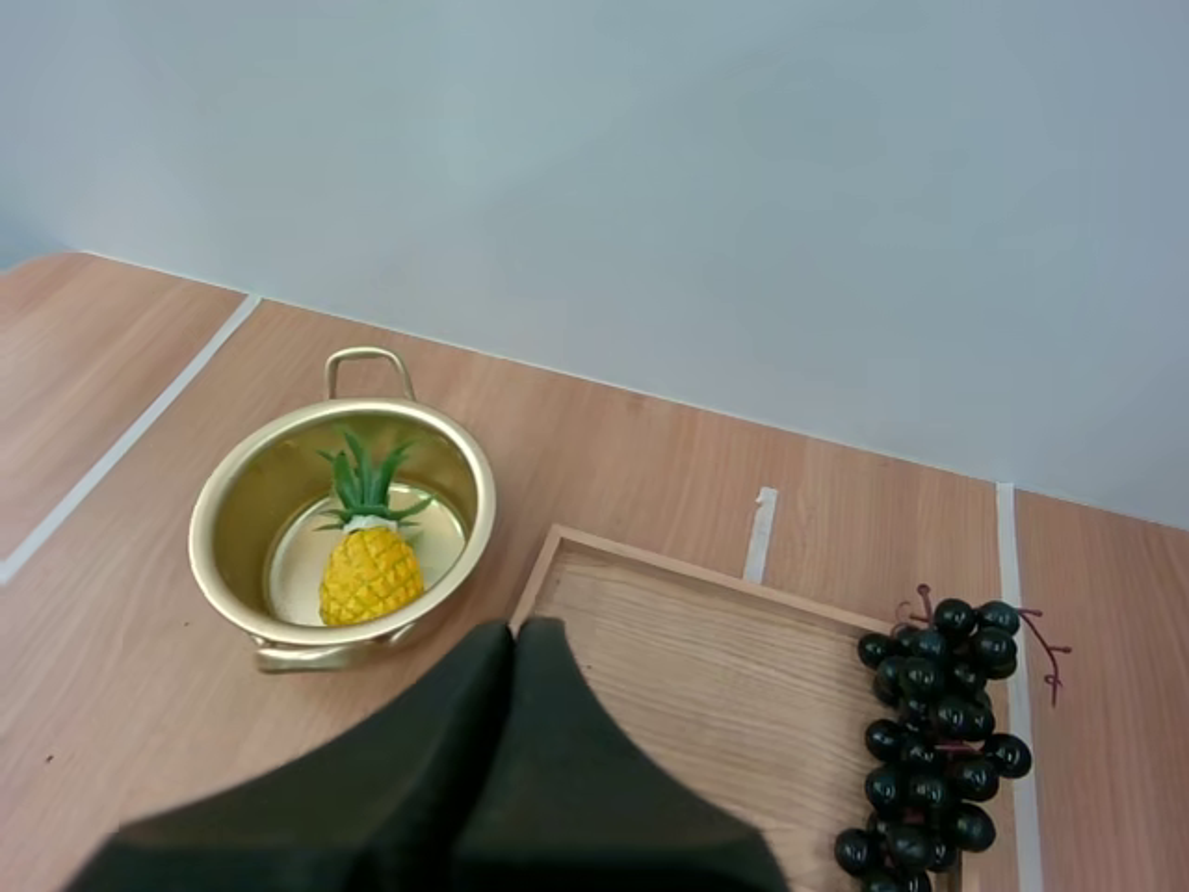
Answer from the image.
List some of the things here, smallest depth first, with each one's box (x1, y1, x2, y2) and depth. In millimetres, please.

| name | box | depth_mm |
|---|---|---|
| black grape bunch | [834, 585, 1070, 892] | 349 |
| yellow toy pineapple | [320, 431, 433, 626] | 390 |
| wooden tray | [513, 528, 888, 892] | 405 |
| gold metal pot | [189, 348, 496, 673] | 429 |

